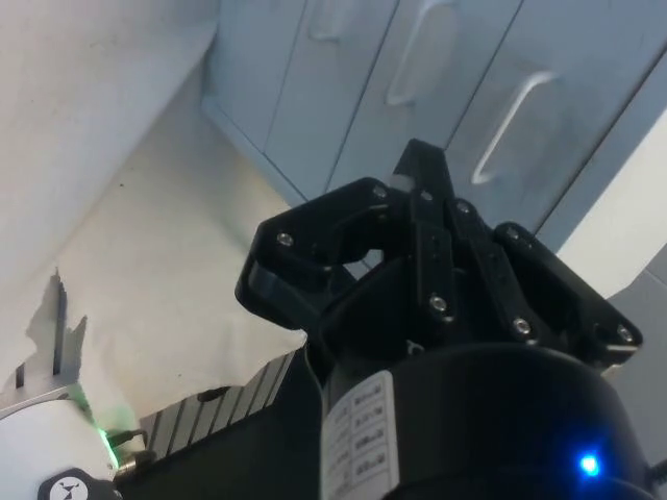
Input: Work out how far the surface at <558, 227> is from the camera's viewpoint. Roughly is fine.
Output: 34 centimetres.
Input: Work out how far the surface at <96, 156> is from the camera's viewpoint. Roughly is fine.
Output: 53 centimetres.
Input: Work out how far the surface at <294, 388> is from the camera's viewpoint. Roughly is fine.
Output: 120 centimetres.
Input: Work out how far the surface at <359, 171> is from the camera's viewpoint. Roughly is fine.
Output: 45 centimetres.
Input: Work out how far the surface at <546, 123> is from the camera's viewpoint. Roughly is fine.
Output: 33 centimetres.
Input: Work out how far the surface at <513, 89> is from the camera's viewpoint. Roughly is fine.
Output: 34 centimetres.
